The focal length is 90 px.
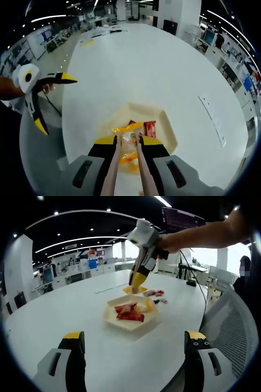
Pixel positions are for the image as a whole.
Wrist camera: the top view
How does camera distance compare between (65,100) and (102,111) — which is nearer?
(102,111)

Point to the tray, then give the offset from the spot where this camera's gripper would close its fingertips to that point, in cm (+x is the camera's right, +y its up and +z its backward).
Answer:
(169, 134), offset (10.4, -4.9, -8.7)

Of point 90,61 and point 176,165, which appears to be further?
point 90,61

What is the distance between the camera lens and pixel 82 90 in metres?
0.330

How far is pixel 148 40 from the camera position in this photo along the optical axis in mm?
600

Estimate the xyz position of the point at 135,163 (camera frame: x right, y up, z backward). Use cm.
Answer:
(1.5, -16.2, -17.3)

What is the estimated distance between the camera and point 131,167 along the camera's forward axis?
0.172m

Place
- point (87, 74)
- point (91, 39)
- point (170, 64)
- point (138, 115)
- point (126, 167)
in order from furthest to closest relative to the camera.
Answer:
point (91, 39)
point (170, 64)
point (87, 74)
point (138, 115)
point (126, 167)

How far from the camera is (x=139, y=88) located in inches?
12.85

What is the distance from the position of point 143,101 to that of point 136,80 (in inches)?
4.02

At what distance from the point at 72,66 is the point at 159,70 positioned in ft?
1.687

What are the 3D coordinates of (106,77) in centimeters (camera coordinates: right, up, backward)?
(-10.0, 9.1, -36.2)

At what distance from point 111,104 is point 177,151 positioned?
270 mm

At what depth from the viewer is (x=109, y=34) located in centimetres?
75.5

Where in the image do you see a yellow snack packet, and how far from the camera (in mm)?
(128, 140), 118 mm

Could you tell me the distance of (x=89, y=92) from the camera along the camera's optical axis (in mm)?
321

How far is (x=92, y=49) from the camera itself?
0.539 meters

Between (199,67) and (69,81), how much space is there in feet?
2.360

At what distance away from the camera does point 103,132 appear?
0.790 ft
